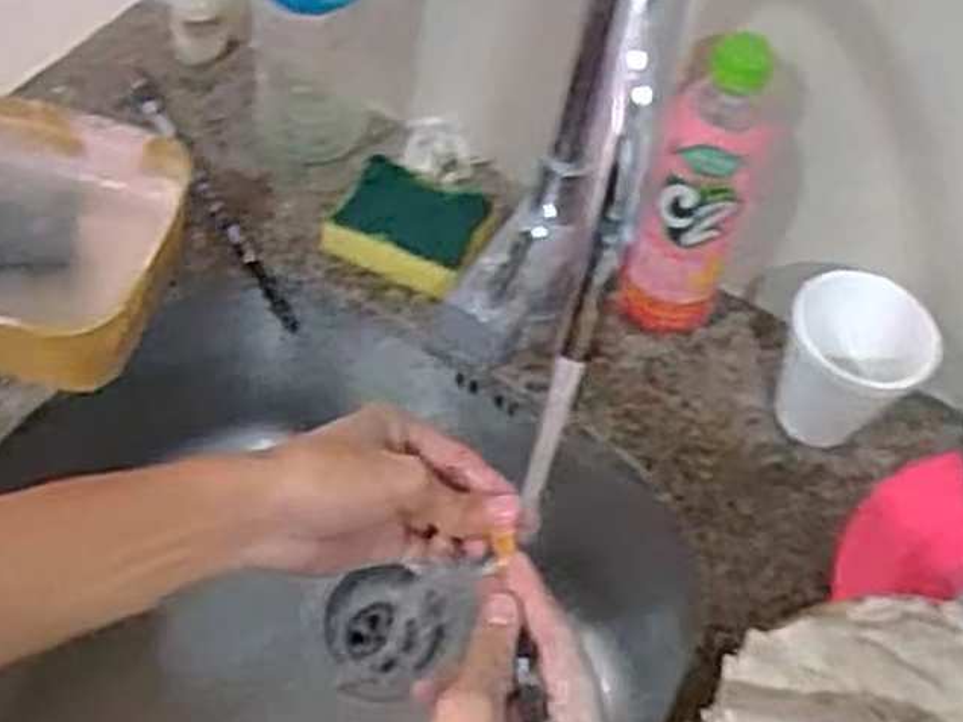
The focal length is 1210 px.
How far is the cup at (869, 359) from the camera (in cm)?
69.3
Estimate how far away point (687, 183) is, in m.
0.667
